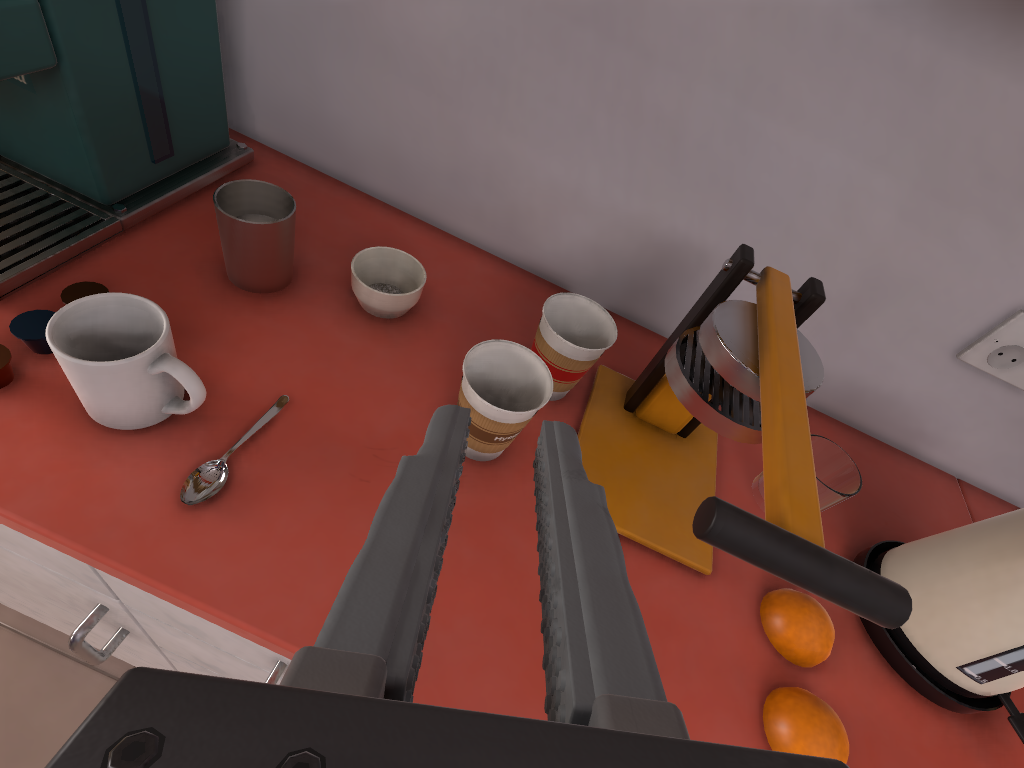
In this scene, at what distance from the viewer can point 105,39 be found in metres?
0.499

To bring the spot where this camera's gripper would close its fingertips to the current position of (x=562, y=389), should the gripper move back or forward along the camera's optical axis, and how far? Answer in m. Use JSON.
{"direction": "forward", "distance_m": 0.448}

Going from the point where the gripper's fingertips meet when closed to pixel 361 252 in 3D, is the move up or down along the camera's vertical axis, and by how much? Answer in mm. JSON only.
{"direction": "up", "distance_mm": 178}

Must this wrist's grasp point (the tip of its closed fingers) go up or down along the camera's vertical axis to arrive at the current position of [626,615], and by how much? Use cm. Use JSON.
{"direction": "down", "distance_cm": 2.2}

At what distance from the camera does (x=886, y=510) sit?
0.702m

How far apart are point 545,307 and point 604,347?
0.261 ft

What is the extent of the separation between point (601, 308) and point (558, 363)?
89 millimetres

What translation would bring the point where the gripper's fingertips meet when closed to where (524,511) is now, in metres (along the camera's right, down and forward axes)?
(0.016, 0.114, 0.361)

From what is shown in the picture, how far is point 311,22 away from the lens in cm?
65.2

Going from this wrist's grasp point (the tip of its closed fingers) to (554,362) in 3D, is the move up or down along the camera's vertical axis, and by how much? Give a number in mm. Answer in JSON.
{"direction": "up", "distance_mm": 41}

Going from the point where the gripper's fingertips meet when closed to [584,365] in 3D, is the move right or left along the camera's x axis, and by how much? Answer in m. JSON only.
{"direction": "right", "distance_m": 0.085}

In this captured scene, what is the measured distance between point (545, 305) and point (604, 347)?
81 millimetres

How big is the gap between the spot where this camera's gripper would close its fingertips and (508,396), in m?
0.390

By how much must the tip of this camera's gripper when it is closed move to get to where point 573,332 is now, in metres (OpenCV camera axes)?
(0.079, -0.081, 0.467)

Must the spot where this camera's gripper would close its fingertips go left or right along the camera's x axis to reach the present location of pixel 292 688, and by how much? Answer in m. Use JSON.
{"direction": "left", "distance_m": 0.021}

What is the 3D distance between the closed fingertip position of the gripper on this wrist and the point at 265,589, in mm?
346

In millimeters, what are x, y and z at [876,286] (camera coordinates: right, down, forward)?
(465, -124, 652)

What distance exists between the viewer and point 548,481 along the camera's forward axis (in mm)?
130

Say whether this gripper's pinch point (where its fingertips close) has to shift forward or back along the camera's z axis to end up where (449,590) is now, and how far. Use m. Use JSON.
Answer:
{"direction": "forward", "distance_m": 0.288}

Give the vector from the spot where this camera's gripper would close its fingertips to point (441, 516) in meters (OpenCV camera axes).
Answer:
(-0.012, 0.010, -0.061)
